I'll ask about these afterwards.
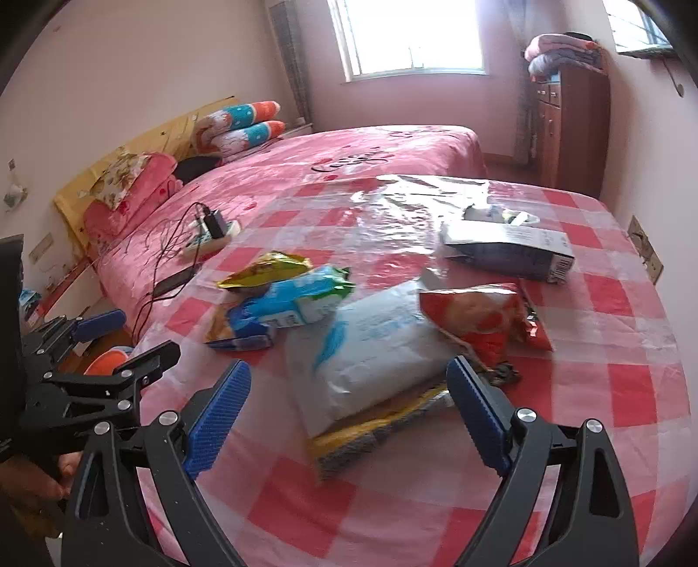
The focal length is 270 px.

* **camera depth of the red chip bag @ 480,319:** 151 millimetres
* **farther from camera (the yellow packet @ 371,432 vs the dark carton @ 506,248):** the dark carton
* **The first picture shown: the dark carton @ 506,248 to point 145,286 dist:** 788 millimetres
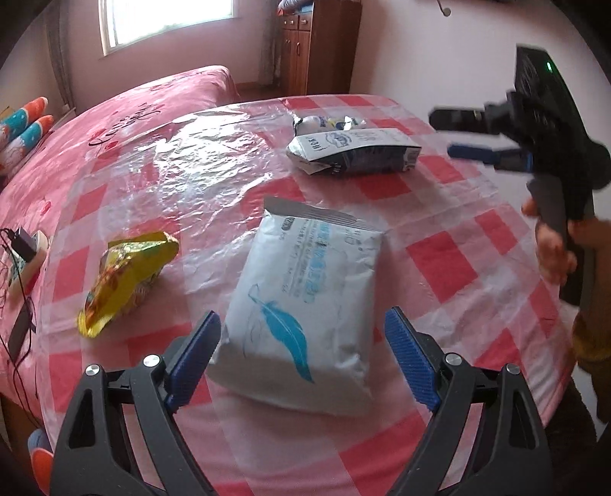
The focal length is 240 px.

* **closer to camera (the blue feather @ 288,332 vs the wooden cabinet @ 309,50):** the blue feather
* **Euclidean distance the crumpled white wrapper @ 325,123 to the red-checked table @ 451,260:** 206 millimetres
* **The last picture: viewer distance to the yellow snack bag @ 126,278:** 118 millimetres
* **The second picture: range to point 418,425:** 101 millimetres
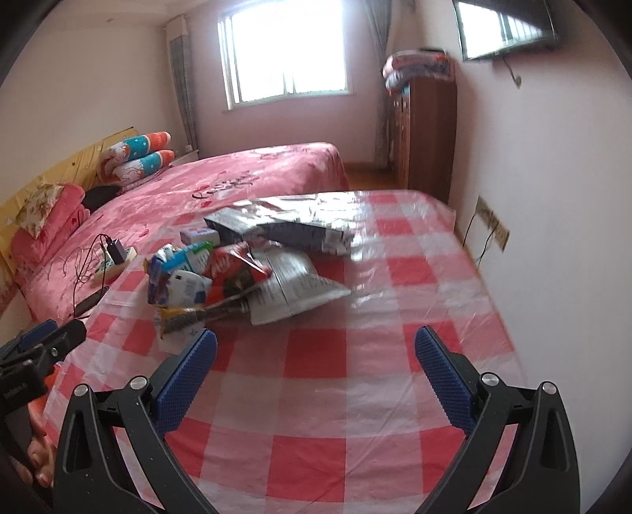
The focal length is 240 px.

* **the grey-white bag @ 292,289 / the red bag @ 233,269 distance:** 64 millimetres
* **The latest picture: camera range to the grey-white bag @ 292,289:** 231 millimetres
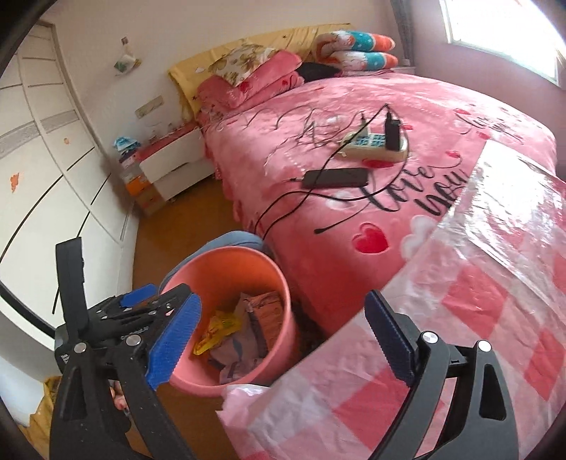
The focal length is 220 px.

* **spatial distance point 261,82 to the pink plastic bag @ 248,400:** 1480 millimetres
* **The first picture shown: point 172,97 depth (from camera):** 1456 millimetres
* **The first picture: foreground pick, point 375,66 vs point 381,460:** point 381,460
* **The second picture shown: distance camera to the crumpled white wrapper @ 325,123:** 253 millimetres
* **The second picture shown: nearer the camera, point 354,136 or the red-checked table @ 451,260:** the red-checked table @ 451,260
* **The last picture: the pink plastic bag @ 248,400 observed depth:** 135 millimetres
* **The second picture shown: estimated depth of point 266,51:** 1658 millimetres
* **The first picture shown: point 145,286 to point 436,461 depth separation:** 446 millimetres
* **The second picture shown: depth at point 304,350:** 109 millimetres
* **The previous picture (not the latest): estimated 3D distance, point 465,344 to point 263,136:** 2833 millimetres
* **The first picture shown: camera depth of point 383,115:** 2287 millimetres
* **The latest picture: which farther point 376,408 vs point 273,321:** point 273,321
